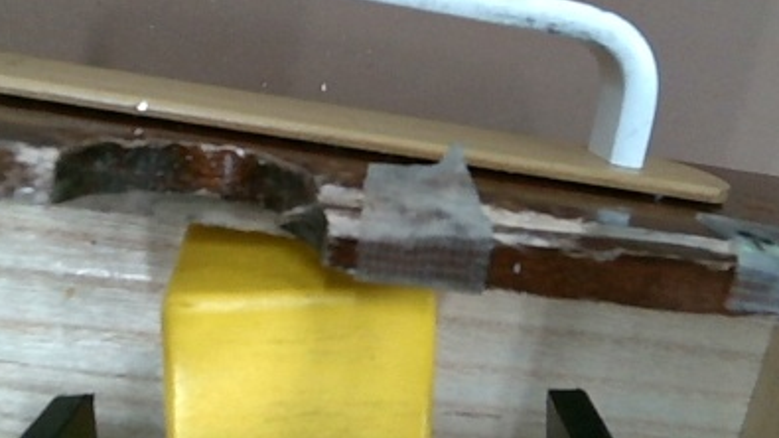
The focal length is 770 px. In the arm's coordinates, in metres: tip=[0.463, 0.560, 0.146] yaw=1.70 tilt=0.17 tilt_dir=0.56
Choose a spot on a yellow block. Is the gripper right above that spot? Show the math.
Yellow block: pixel (298, 375)
Where the gripper would land: (323, 405)
Offset right in the picture ≈ -0.004 m
Offset up in the picture ≈ 0.027 m
Picture right, in the arm's axes = (cos(yaw), sin(yaw)) = (cos(1.70), sin(1.70)) = (-0.129, 0.992)
Picture up, in the arm's axes = (-sin(yaw), cos(yaw)) = (-0.992, -0.129)
Move = offset right × picture right + offset up × picture up = -0.004 × (-0.129, 0.992) + 0.027 × (-0.992, -0.129) = (-0.026, -0.007) m
New position = tip + move = (0.463, 0.560) + (-0.026, -0.007) = (0.437, 0.553) m
Length of the move = √((-0.026)² + (-0.007)²) = 0.027 m
Lined up (within 0.02 m)? 0.027 ≥ 0.02, so no
